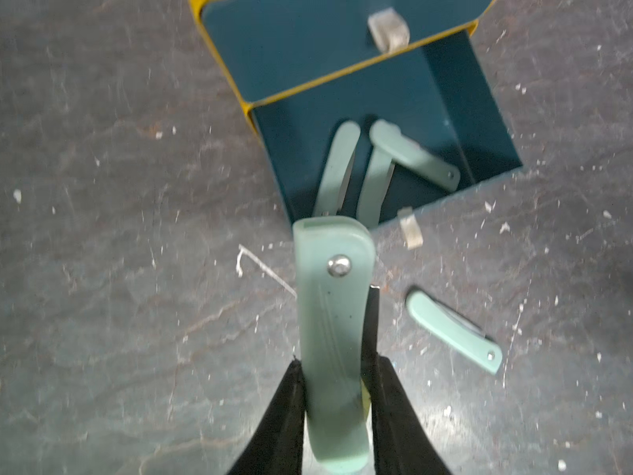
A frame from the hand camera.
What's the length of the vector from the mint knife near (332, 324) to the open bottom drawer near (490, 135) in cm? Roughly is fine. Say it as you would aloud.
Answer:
twenty-two centimetres
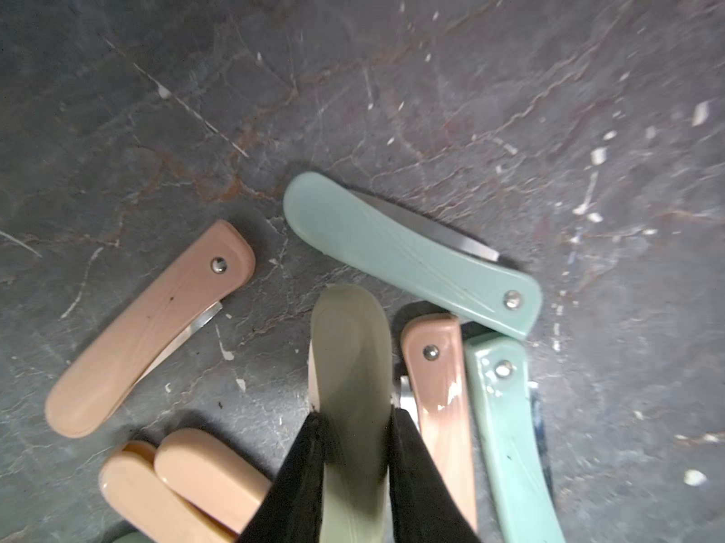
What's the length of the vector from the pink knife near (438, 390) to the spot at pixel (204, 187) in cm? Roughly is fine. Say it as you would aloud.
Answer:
eleven centimetres
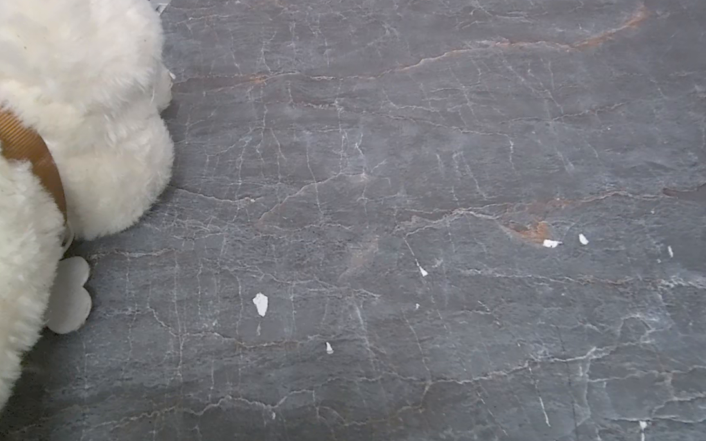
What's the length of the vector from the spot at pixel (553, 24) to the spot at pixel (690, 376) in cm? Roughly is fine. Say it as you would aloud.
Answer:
twenty-three centimetres
